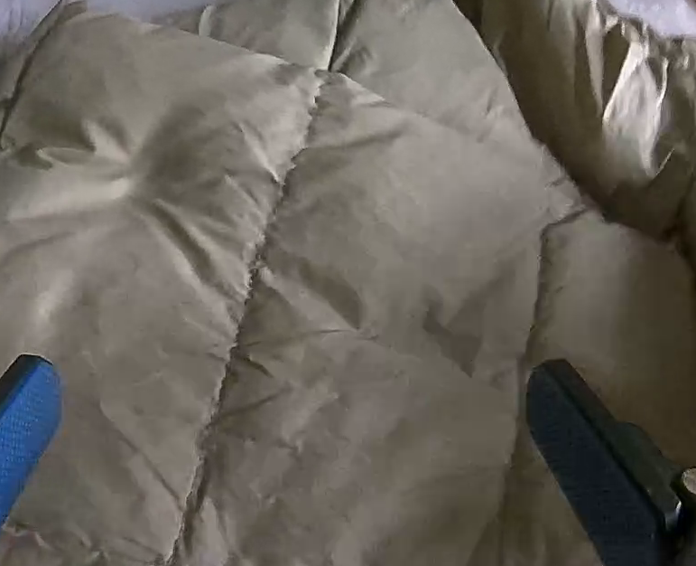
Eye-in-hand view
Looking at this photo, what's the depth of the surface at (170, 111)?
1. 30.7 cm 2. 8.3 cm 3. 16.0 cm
3
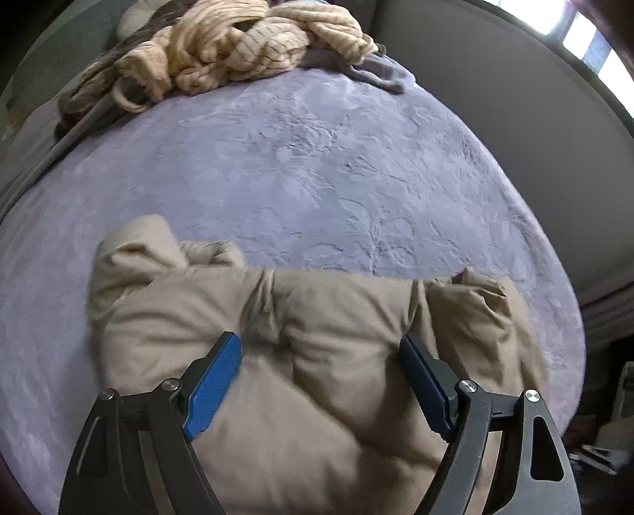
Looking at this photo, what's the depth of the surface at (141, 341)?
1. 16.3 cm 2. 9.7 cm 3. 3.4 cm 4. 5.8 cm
2
